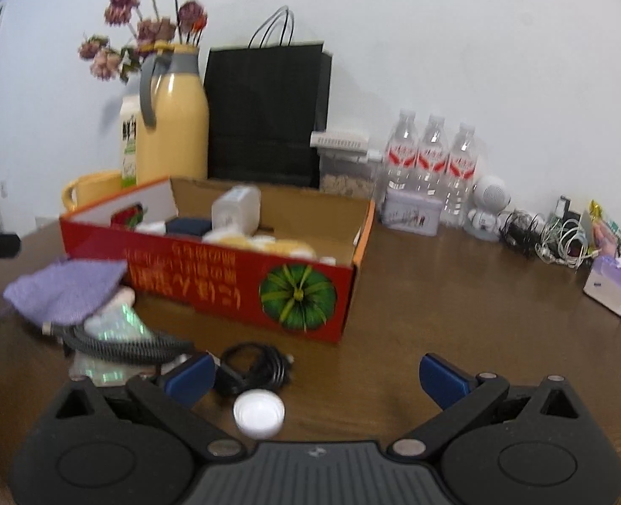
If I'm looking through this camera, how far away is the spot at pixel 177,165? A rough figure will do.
49 cm or so.
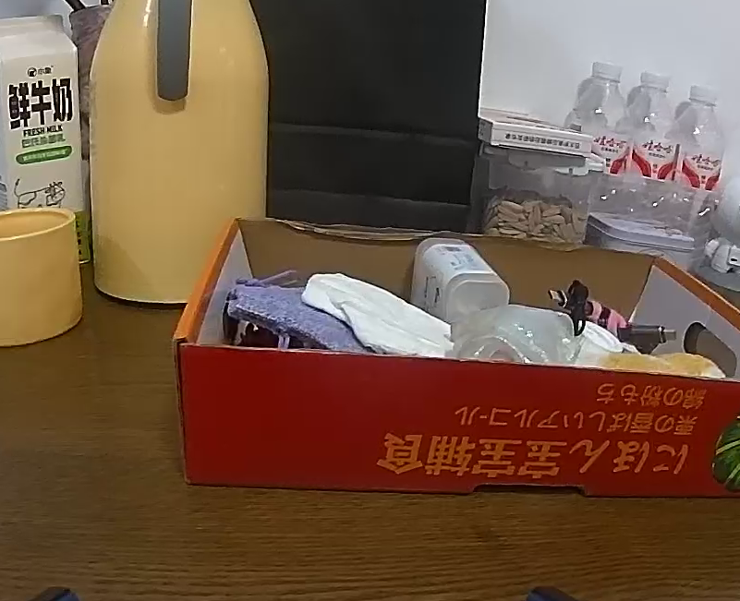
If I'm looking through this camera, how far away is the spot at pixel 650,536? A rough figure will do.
29 cm or so.
